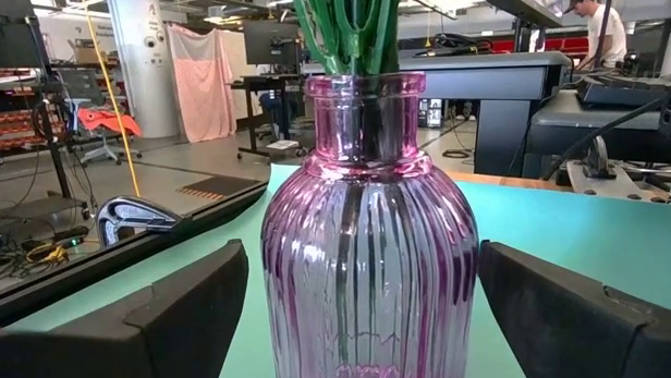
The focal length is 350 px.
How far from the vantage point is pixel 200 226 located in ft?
0.969

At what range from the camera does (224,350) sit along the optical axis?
0.291ft

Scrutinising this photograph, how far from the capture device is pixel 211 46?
202.94 inches

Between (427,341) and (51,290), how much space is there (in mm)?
223

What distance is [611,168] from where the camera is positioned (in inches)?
14.50

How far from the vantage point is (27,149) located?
368.2 cm

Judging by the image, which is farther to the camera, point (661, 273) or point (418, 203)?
point (661, 273)

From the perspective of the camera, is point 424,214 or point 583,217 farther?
point 583,217

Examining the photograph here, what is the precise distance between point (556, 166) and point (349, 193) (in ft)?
1.472

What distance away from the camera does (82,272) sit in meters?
0.219

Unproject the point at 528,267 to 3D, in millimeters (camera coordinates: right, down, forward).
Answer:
(47, 19, 84)

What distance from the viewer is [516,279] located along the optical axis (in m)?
0.087

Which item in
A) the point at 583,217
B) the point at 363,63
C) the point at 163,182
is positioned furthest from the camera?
the point at 163,182

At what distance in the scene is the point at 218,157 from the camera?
415.5 centimetres

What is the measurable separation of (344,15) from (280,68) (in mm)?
3938

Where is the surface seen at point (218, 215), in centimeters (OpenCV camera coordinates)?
(-10.4, 2.3, 31.2)

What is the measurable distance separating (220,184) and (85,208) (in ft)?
3.395

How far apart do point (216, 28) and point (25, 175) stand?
3172mm

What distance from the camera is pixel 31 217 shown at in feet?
7.459

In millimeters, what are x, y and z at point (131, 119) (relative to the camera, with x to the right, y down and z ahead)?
(-2675, -912, 4588)

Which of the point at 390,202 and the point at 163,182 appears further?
the point at 163,182

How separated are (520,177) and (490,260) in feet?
1.753

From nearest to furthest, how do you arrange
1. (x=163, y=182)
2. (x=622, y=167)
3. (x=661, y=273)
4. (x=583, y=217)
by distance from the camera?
(x=661, y=273), (x=583, y=217), (x=622, y=167), (x=163, y=182)
